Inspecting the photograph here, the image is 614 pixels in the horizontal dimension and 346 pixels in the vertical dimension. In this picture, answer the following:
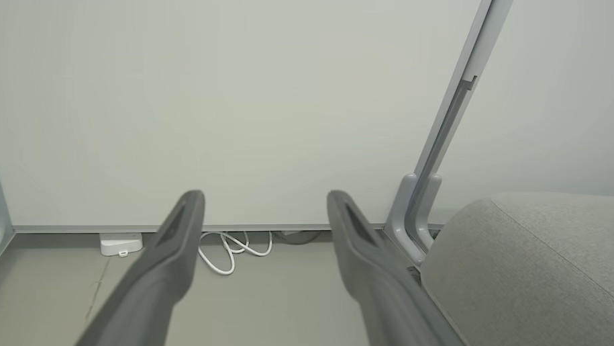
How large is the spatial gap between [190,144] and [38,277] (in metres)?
0.431

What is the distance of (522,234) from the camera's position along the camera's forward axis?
0.534 m

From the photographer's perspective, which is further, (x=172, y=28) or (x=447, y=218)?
(x=447, y=218)

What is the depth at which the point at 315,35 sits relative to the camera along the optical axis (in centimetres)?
64.2

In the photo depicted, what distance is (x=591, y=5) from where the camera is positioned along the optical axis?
0.775m

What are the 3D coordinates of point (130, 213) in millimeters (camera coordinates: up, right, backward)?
(-92, -399, -705)

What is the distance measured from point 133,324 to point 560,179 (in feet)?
4.231

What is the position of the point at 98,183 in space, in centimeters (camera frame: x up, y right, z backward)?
(-2.3, -43.9, -64.9)

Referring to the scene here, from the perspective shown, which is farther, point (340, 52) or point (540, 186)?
point (540, 186)

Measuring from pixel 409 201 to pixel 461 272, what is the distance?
34.4 cm

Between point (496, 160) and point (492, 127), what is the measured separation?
4.37 inches

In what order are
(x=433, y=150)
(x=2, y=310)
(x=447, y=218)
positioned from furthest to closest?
(x=447, y=218), (x=433, y=150), (x=2, y=310)

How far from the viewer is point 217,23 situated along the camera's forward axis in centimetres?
57.8

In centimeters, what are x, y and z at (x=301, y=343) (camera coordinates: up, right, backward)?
(-34.0, -1.0, -64.3)

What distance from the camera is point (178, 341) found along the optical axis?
1.907ft

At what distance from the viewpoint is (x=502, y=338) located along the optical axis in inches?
20.06

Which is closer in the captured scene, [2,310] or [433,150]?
[2,310]

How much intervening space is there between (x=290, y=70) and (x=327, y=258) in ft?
1.644

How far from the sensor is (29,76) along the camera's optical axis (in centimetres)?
52.1

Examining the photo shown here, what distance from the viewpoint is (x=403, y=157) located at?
33.58 inches

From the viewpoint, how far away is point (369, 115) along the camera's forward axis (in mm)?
765

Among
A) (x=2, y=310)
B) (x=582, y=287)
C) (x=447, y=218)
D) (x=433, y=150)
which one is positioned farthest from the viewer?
(x=447, y=218)

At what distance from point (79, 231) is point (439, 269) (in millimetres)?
773
